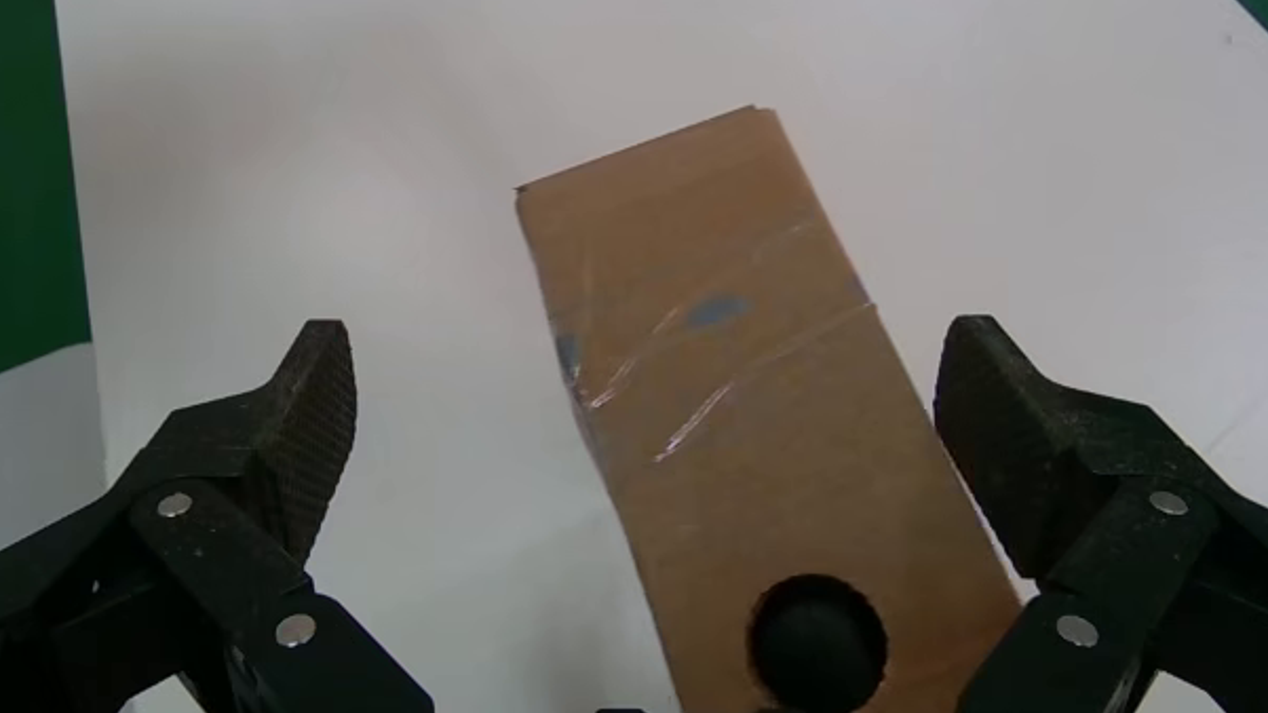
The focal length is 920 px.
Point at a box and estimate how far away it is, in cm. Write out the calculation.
Position in the image: (745, 397)
Opposite edges: (613, 500), (914, 391)
Size in the image = √((914 - 613)² + (500 - 391)²) = 320 px
Real size ≈ 5.2 cm
Depth = focal length × real size / size in the image = 920 × 5.2 / 320 = 14.9 cm
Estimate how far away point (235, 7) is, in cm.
53.0
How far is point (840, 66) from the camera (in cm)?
47.1
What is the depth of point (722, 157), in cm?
17.4
